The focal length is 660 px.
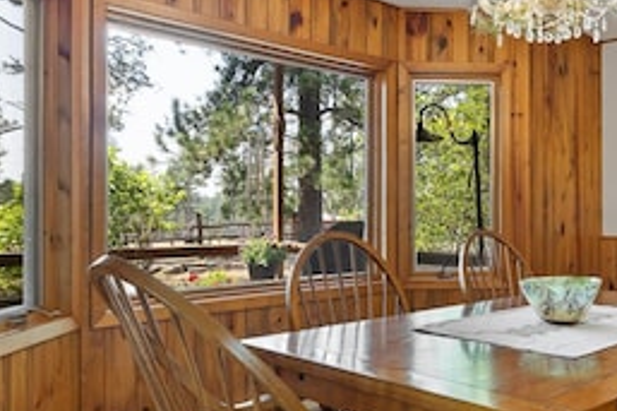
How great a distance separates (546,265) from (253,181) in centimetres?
188

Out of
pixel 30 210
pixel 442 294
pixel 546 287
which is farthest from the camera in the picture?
pixel 442 294

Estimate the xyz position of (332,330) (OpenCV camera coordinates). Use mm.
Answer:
(88, 376, 2000)

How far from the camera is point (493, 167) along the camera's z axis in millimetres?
3908

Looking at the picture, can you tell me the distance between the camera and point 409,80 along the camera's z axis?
3851 millimetres

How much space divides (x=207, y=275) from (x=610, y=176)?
2.69 metres

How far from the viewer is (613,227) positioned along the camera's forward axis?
13.5ft

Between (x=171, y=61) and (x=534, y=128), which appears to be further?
(x=534, y=128)

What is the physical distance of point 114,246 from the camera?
10.0 ft

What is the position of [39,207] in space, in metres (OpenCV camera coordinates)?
(-0.97, 0.01, 2.80)

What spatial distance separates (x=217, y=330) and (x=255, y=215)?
232 centimetres

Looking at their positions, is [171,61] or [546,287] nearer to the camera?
[546,287]

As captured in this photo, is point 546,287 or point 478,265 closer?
point 546,287

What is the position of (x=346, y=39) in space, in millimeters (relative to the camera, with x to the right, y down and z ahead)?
(242, -905, 3677)

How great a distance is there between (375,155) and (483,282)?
1162mm

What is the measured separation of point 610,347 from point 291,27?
2439mm

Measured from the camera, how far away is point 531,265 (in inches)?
153

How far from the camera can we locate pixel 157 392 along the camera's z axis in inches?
52.6

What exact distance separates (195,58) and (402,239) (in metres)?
1.44

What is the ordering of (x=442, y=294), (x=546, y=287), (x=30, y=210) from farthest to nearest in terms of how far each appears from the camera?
(x=442, y=294), (x=30, y=210), (x=546, y=287)

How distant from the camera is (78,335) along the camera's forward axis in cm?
283

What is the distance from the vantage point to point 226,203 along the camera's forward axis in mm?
3393

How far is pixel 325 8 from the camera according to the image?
11.8 feet
